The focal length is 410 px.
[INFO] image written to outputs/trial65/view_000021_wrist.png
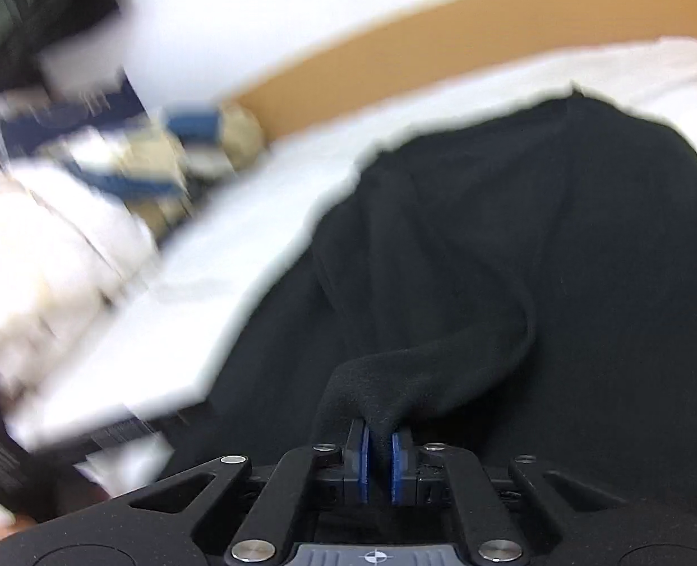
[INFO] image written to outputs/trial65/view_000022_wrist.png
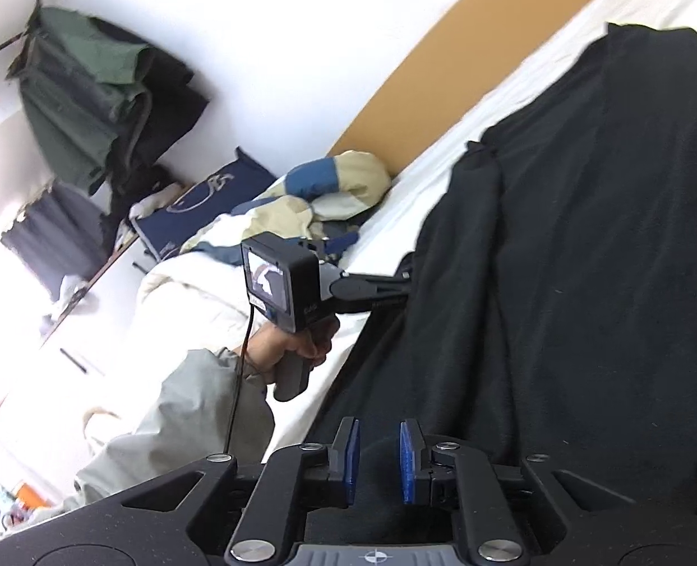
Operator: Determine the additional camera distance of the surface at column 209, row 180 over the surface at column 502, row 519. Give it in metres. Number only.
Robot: 1.445
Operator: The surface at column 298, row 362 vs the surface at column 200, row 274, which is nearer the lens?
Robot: surface at column 298, row 362
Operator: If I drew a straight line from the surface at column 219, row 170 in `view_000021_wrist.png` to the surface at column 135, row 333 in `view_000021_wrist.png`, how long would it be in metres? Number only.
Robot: 0.737
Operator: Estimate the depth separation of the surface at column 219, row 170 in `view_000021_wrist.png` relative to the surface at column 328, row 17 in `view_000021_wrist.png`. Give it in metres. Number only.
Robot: 0.164
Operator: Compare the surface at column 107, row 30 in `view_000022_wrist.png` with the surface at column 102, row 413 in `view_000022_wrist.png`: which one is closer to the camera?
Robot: surface at column 102, row 413 in `view_000022_wrist.png`
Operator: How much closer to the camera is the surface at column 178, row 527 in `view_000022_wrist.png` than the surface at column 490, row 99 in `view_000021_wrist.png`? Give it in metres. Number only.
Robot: 0.534
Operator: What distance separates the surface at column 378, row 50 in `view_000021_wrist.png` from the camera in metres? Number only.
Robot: 0.936
